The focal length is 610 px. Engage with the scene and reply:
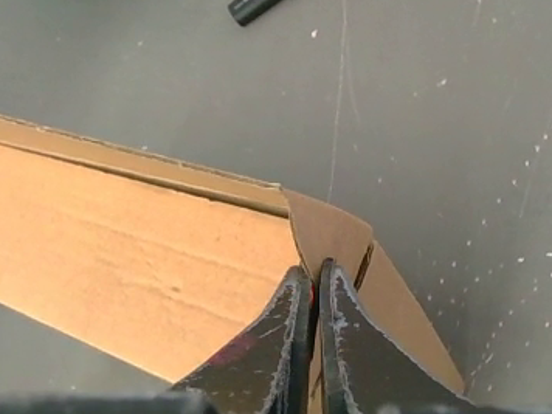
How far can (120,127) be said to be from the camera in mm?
512

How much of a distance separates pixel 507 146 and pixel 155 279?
0.785ft

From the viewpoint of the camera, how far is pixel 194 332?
19.3cm

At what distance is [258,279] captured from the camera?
192mm

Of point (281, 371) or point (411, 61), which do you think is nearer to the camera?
point (281, 371)

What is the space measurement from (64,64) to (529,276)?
1.473 feet

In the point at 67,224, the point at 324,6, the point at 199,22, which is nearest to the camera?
the point at 67,224

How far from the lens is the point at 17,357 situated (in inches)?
18.69

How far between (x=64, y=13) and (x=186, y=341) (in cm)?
50.1

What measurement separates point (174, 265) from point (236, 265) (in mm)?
24

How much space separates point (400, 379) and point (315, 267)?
68mm

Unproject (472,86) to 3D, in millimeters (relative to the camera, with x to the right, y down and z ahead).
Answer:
(126, -78, 380)

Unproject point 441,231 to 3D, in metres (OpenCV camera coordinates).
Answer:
(0.099, 0.015, 0.357)

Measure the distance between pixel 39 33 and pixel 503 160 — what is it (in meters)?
0.468

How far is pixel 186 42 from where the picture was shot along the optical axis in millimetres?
511

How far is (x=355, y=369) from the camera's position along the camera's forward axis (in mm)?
85

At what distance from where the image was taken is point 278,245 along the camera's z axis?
0.638ft

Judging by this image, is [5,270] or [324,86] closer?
[5,270]

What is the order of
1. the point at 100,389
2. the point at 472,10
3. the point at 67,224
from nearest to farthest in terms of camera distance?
the point at 67,224 → the point at 472,10 → the point at 100,389

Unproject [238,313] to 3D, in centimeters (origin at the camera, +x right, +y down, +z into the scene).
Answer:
(-1.1, 3.3, 19.0)

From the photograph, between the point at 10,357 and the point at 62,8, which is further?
the point at 62,8

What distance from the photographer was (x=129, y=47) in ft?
1.778

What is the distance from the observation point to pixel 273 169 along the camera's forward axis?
0.427 m
